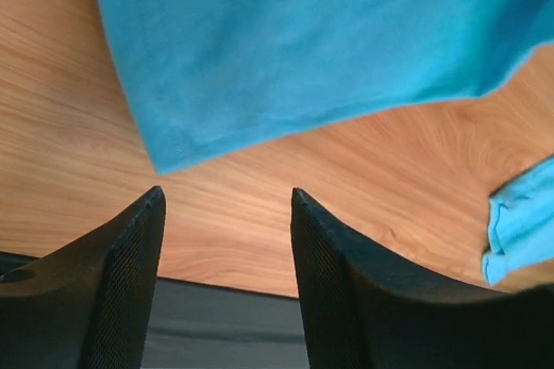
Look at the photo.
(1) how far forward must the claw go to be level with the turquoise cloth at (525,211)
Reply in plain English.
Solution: Projected onto the approach axis, the distance from the fingertips to the turquoise cloth at (525,211) comes to 6 cm.
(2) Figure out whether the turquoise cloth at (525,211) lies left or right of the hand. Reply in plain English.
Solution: To grasp the turquoise cloth at (525,211), the jaws have to slide right.
